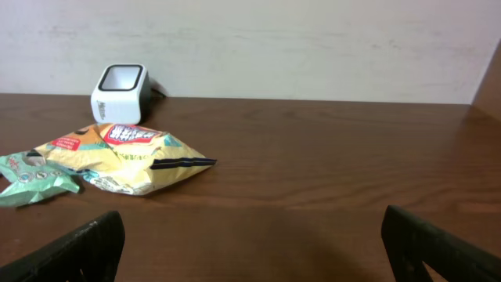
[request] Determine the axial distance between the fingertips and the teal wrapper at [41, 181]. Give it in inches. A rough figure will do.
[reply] 7 in from the fingertips.
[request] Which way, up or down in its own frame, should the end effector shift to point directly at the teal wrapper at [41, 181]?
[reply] It's down.
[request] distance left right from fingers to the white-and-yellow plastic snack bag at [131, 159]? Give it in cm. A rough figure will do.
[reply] Probably 15 cm left.
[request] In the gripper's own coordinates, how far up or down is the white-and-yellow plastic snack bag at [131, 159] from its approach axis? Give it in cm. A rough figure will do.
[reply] Move the gripper 9 cm down.
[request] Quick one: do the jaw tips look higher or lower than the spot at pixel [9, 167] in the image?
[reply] The jaw tips are lower in the image.
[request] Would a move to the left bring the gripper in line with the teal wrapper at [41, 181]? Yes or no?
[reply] yes
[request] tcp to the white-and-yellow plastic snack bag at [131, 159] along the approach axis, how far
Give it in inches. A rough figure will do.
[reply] Looks like 8 in.
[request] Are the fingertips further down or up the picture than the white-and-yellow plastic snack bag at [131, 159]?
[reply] The fingertips are further down in the picture.
